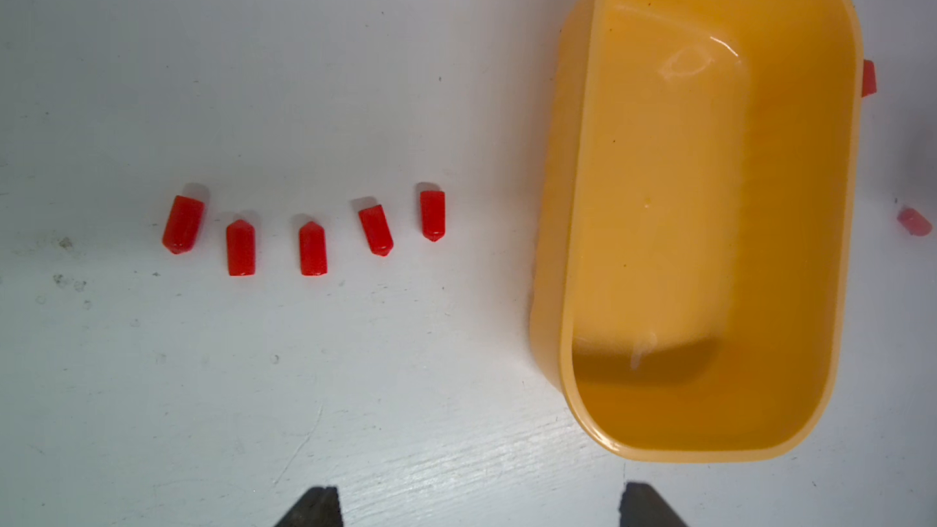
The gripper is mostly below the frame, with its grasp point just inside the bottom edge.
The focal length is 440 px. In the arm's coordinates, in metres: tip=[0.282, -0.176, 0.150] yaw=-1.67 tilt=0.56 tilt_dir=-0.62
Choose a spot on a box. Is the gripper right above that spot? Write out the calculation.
Box: at (675, 213)
Spot straight below the gripper: (404, 366)
Offset right in the picture ~ 0.168 m
Offset up in the picture ~ 0.079 m
Picture right, in the arm's axes = (cos(yaw), sin(yaw)) = (cos(-1.67), sin(-1.67)) = (-0.099, -0.995)
Picture up, in the arm's axes = (-sin(yaw), cos(yaw)) = (0.995, -0.099)
Move = offset right * picture right + offset up * picture up = 0.168 * (-0.099, -0.995) + 0.079 * (0.995, -0.099) = (0.062, -0.175) m
Goal = tip + move = (0.282, -0.176) + (0.062, -0.175) = (0.344, -0.351) m
Distance to move = sqrt(0.062**2 + (-0.175)**2) = 0.186 m
Lined up (within 0.02 m)? 0.186 >= 0.02, so no
